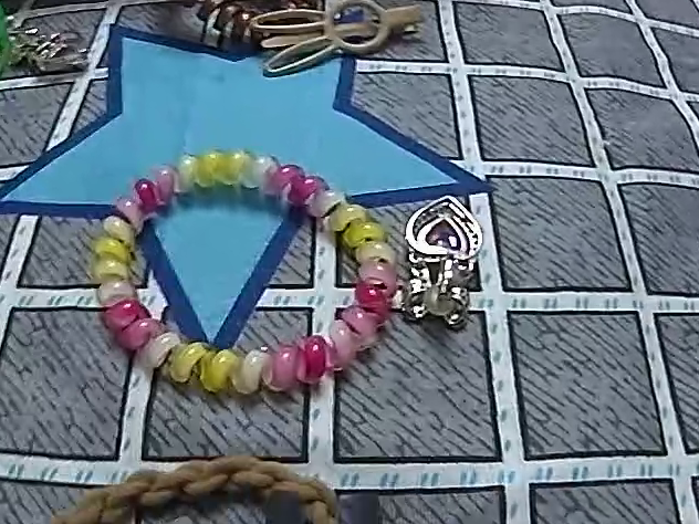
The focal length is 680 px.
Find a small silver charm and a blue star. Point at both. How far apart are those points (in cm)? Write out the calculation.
Small silver charm: at (441, 234), depth ≈ 16.1 cm
Blue star: at (177, 100), depth ≈ 19.0 cm
Offset in the image plane ≈ 8.5 cm
Depth offset = 19.0 − 16.1 = 2.9 cm
Straight-line distance = √(offset in the image plane² + depth offset²) = √(8.5² + 2.9²) = 9.0 cm
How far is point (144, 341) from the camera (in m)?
0.145
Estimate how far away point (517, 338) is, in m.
0.150
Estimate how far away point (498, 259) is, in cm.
16.1
